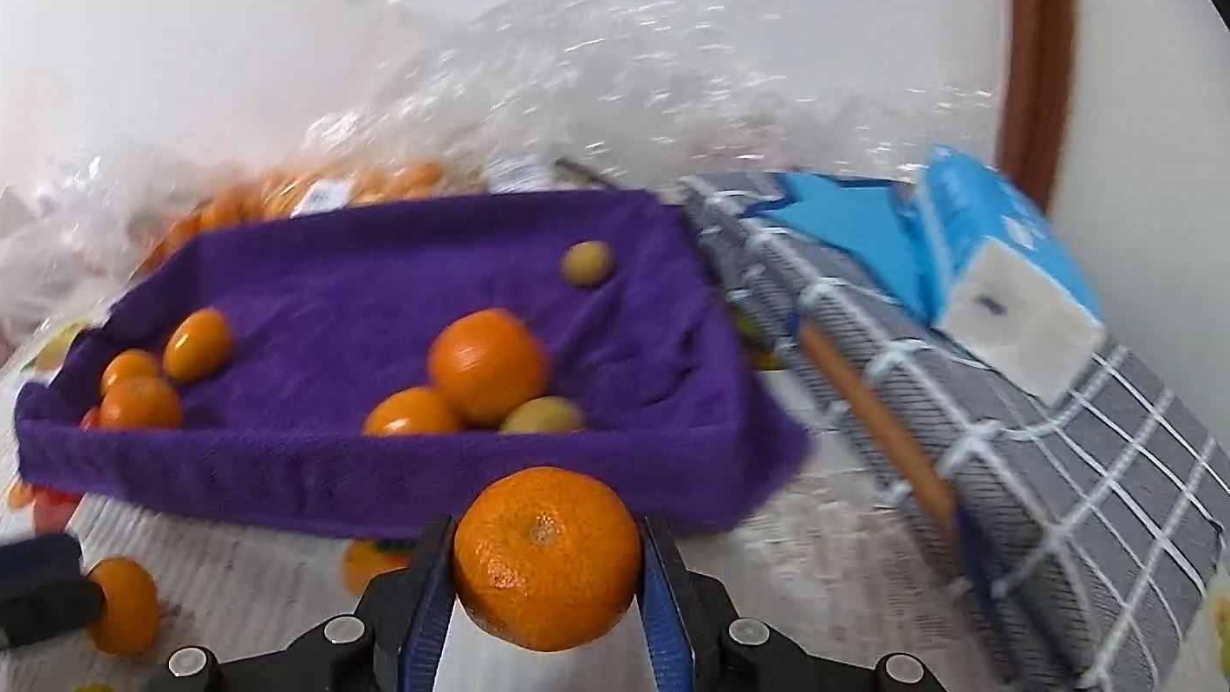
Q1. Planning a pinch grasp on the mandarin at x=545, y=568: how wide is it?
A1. That'd be about 3.8 cm.

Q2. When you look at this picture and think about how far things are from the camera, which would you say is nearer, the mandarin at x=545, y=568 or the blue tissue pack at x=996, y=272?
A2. The mandarin is nearer the lens.

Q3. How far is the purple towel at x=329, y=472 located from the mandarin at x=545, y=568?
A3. Somewhere around 9.1 cm.

